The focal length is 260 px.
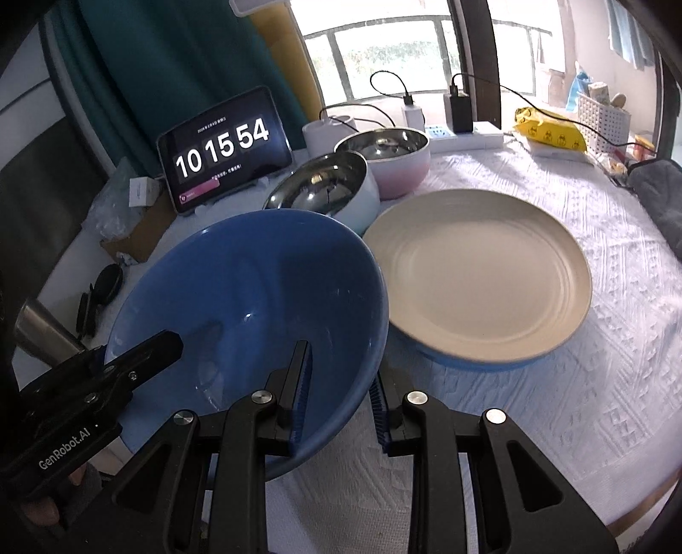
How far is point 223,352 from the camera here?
0.579ft

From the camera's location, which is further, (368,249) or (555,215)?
(555,215)

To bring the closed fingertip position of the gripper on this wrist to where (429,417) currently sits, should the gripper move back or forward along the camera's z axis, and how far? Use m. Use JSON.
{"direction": "back", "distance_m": 0.062}

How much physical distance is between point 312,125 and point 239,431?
456mm

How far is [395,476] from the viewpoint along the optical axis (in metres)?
0.13

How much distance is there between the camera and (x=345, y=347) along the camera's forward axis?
0.473ft

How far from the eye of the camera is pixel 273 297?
186mm

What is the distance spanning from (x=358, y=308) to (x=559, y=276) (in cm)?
17.1

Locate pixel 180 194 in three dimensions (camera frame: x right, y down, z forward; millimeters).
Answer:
(-292, -160, 408)

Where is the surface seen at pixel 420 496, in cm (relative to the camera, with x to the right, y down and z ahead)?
(1.9, 4.9, 4.2)

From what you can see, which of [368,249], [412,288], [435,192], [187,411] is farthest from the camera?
[435,192]

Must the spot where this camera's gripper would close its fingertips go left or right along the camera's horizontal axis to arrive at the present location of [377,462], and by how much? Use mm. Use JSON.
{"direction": "right", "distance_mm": 25}

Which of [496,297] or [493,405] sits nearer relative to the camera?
[493,405]

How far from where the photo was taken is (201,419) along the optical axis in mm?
70

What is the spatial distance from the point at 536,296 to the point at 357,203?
16.0cm

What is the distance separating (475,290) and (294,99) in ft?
1.39

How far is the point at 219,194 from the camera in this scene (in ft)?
1.37

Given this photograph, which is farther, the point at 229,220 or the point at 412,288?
the point at 412,288

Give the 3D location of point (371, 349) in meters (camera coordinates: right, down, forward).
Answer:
(0.012, 0.024, 0.091)

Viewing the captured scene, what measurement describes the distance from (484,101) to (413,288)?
0.49m

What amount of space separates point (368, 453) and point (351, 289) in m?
0.11

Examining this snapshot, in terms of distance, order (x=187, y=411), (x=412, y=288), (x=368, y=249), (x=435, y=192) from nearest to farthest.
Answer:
(x=187, y=411) < (x=368, y=249) < (x=412, y=288) < (x=435, y=192)

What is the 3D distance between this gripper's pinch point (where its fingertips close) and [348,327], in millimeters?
18

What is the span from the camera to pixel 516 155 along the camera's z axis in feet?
1.01

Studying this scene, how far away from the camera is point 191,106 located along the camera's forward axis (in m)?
0.37

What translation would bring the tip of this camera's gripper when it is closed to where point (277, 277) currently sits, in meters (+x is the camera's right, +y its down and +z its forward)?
(-0.043, -0.039, 0.052)

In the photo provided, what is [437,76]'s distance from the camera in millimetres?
1328
